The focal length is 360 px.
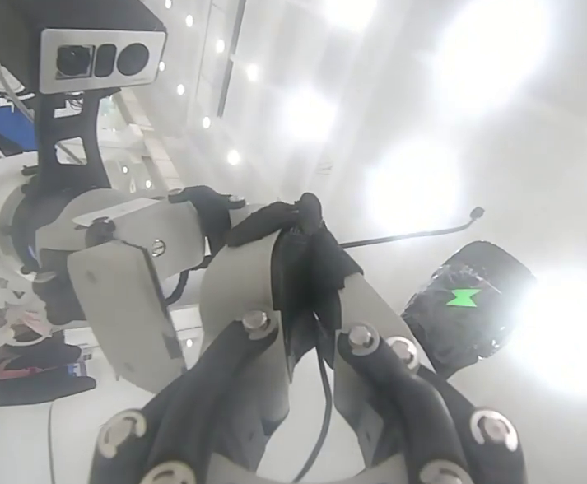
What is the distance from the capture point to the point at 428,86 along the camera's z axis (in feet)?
9.165

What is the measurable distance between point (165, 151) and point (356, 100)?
4.175m

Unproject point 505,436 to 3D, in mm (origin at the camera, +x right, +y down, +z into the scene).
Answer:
(44, 40, 72)

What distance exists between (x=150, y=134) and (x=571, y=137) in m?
6.310

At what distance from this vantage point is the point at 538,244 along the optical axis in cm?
228.0

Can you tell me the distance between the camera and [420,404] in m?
0.075

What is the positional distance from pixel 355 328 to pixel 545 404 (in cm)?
296.2

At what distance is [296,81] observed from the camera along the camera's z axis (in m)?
4.369

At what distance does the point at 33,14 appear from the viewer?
6.11 inches

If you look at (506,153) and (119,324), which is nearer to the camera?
(119,324)

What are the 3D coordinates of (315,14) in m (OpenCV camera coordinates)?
(0.261, -2.427, 3.915)

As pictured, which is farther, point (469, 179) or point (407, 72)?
point (407, 72)

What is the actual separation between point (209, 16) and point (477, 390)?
624.1cm

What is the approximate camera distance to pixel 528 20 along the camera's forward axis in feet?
6.703

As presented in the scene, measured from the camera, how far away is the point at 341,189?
387.3cm

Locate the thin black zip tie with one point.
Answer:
[412,235]

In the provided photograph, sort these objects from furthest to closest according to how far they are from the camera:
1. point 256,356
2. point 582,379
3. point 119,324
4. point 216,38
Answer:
point 216,38, point 582,379, point 119,324, point 256,356

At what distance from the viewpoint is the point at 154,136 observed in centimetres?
665.6
